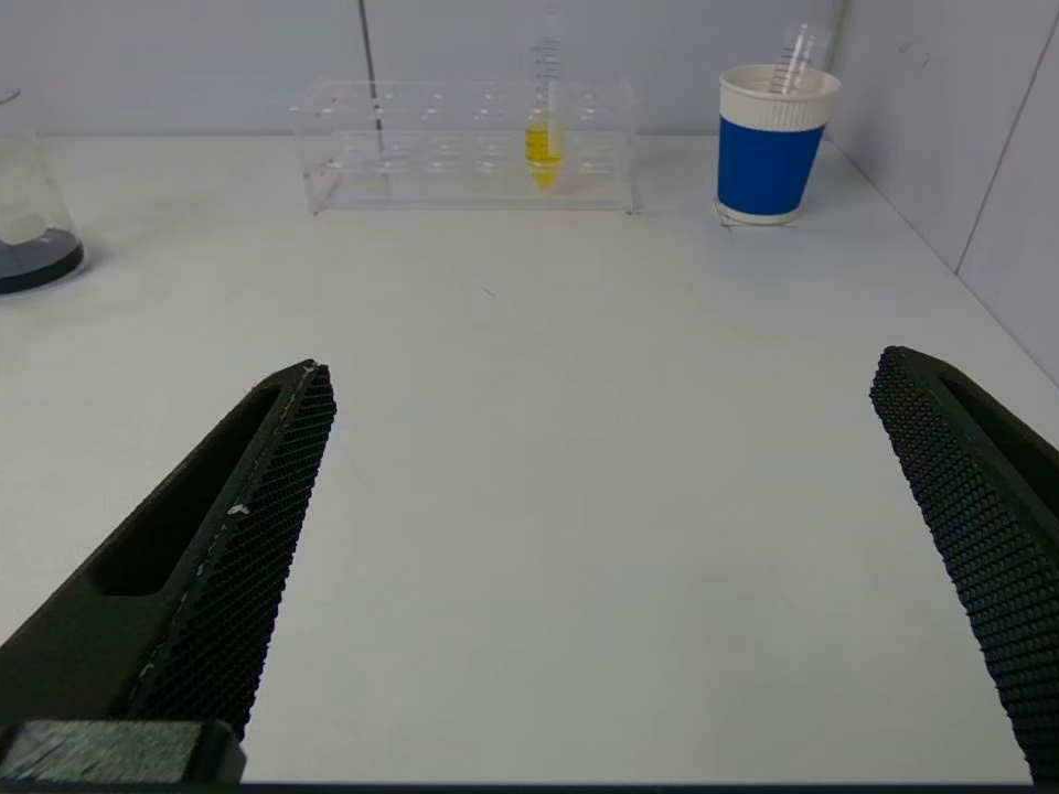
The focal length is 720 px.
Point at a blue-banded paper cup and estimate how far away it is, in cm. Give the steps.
Position in the image: (770, 122)
Edge pixels: (773, 223), (780, 95)
Size in pixels = sqrt((780 - 773)^2 + (223 - 95)^2) = 128 px
Actual size ≈ 8.7 cm
Depth = focal length * actual size / size in pixels = 720 * 8.7 / 128 = 48.9 cm
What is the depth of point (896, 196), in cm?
53.0
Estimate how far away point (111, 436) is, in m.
0.33
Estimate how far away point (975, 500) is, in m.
0.09
